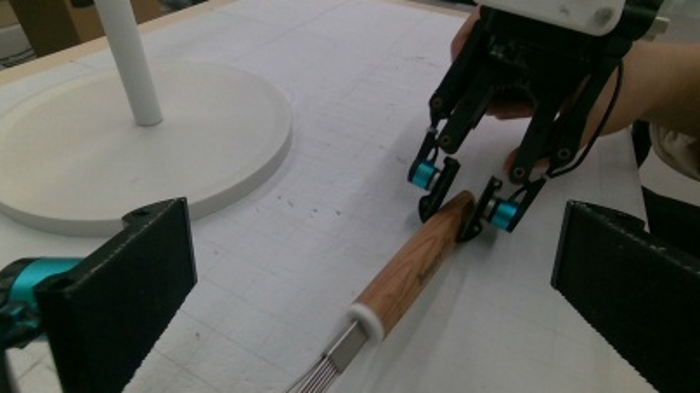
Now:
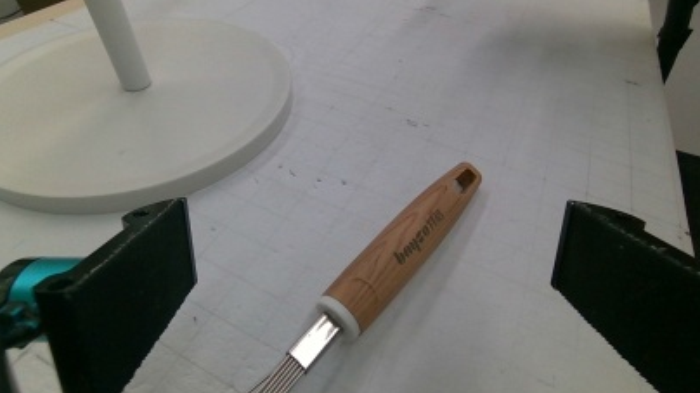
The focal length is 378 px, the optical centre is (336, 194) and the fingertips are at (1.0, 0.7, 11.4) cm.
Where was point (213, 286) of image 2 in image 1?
[216, 305]
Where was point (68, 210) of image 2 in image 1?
[81, 232]
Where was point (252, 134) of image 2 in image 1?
[254, 167]
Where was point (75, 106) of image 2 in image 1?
[91, 138]
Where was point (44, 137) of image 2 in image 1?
[61, 166]
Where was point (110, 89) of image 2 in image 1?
[124, 124]
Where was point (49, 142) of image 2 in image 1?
[66, 170]
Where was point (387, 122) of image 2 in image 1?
[379, 159]
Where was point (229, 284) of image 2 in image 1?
[230, 303]
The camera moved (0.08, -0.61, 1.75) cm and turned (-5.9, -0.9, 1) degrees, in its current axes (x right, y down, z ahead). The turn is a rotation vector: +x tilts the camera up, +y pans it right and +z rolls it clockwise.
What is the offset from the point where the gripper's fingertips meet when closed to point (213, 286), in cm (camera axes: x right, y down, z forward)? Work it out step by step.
Match in image 1: (216, 305)
Lens distortion: small
Without the rotation = (216, 305) rotated by (5.9, 0.9, -1) degrees = (227, 265)
Disparity in y = 265 − 286 = -21 px
Pixels from centre = 265 − 194 = 71 px
Depth = (focal length × move down − pixels from centre × move ahead) / disparity = (378 × (-0.61) − 71 × 1.75) / (-21) = (-230.58 − 124.25) / (-21) = -354.83 / (-21) = 16.9 cm
Right of the camera = (x − centre x) × depth / focal length = (213 − 336) × 16.9 / 378 = -5.5 cm
Down from the camera = (y − centre y) × depth / focal length = (286 − 194) × 16.9 / 378 = 4.1 cm
From the fingertips = (right, down, depth) − fingertips = (-5.5, 4.1, 16.9) − (1.0, 0.7, 11.4) = (-6.5, 3.4, 5.5) cm
Between the fingers? no
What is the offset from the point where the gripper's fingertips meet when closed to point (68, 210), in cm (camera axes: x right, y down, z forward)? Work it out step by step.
Match in image 1: (81, 232)
Lens distortion: small
Without the rotation = (81, 232) rotated by (5.9, 0.9, -1) degrees = (91, 197)
Disparity in x = 91 − 68 = 23 px
Pixels from centre = 91 − 336 = -245 px
Depth = (focal length × move right − pixels from centre × move ahead) / disparity = (378 × 0.08 − (-245) × 1.75) / 23 = (30.24 − (-428.75)) / 23 = 458.99 / 23 = 20.0 cm
Right of the camera ≈ -14.4 cm
Down from the camera ≈ 0.9 cm
From the fingertips = (right, down, depth) − fingertips = (-14.4, 0.9, 20.0) − (1.0, 0.7, 11.4) = (-15.4, 0.2, 8.6) cm
Between the fingers? no
